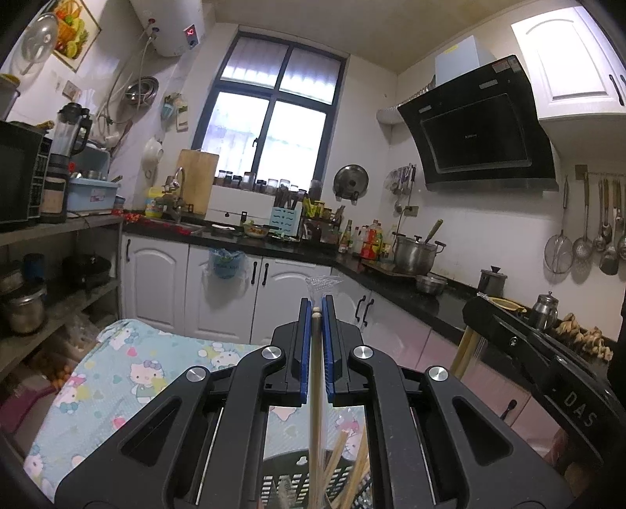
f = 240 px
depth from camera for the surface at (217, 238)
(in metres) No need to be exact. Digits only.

1.24

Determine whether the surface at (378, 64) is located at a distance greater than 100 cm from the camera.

Yes.

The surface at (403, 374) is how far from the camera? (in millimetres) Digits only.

70

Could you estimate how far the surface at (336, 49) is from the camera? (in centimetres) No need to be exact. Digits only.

179

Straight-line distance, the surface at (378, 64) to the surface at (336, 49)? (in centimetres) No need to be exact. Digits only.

47

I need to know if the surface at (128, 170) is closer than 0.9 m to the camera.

No.

